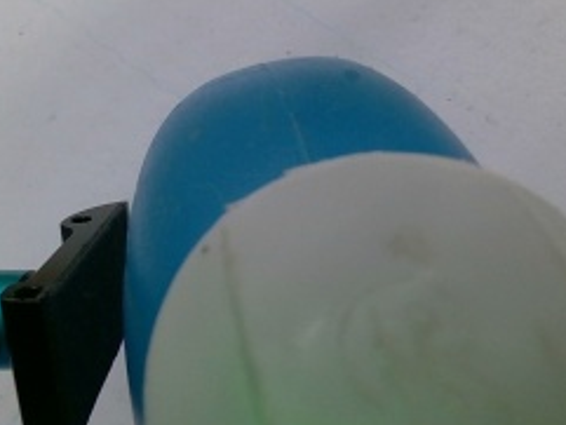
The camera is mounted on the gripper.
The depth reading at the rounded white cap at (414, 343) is 6.3 centimetres.
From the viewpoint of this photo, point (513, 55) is 25.0 centimetres away.
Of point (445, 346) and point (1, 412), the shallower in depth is point (445, 346).
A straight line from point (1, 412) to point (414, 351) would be 21.0 centimetres long.
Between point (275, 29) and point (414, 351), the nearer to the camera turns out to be point (414, 351).
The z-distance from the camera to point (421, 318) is 6.4 centimetres.
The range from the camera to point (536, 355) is 6.5 centimetres.
